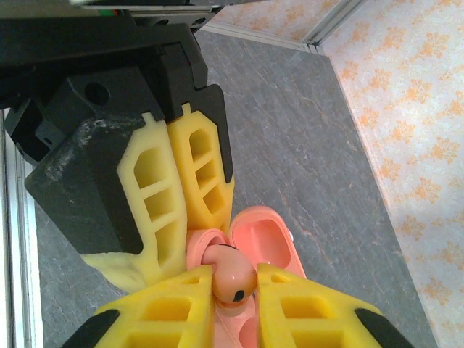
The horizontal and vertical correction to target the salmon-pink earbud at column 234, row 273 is 0.0cm to the left and 0.6cm up.
